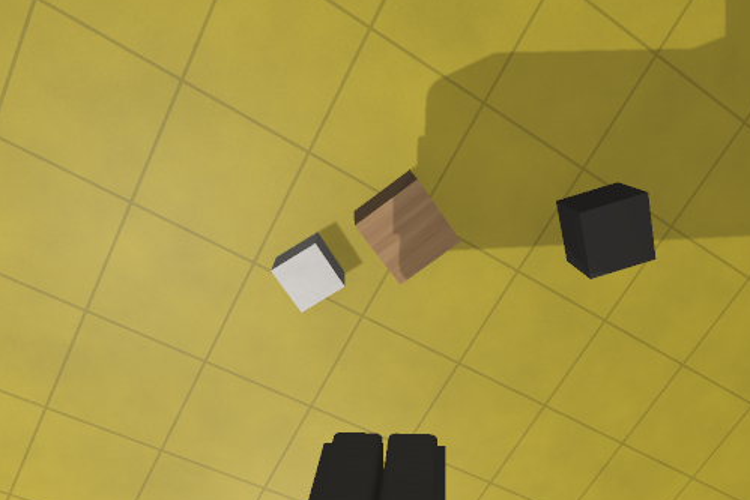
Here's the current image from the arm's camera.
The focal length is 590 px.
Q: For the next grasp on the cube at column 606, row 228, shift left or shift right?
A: Right.
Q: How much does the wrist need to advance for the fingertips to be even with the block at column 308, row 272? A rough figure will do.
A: 13 cm more.
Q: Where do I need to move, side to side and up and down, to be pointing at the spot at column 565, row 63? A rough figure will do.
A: Correction is 6 cm right and 6 cm up.
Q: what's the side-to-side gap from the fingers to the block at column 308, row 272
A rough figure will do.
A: Estimate: 4 cm left.
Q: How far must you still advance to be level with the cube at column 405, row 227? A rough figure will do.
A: 13 cm from the fingertips.
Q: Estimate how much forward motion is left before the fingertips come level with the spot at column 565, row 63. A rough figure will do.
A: Approximately 17 cm.
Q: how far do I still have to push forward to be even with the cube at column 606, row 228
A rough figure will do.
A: 14 cm forward.
